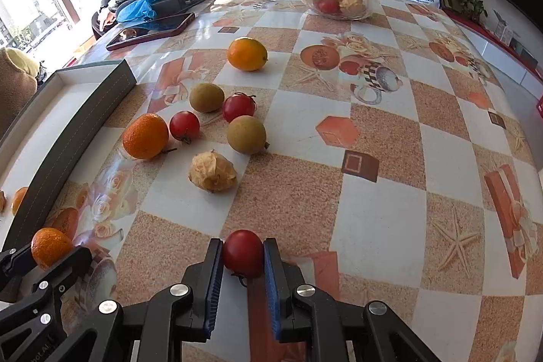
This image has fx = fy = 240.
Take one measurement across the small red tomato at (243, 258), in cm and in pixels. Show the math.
Physical size ≈ 2.4 cm
Edge pixels: (243, 229), (243, 277)
Size in the image = 277 - 229 = 48 px
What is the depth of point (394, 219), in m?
0.122
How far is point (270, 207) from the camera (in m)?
0.139
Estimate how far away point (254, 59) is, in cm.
18.8
